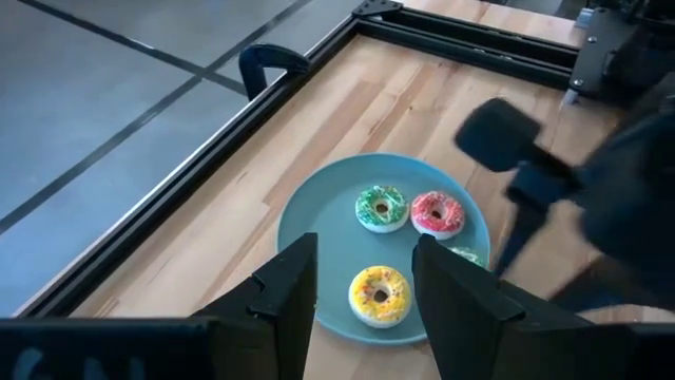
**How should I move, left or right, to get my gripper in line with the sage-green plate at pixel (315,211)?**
Left, no doubt.

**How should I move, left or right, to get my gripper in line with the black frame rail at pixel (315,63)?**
Left, no doubt.

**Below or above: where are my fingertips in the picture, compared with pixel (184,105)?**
The fingertips appear below pixel (184,105) in the picture.

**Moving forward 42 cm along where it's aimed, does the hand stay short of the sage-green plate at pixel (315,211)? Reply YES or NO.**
NO.

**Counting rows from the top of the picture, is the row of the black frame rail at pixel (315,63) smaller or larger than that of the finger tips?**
The row number is smaller for the black frame rail at pixel (315,63).

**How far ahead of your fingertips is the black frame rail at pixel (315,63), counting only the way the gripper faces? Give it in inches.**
About 16.7 in.

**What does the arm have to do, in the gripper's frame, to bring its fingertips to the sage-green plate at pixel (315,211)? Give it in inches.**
Shift 1.4 in to the left, 3.1 in down and 8.5 in forward.

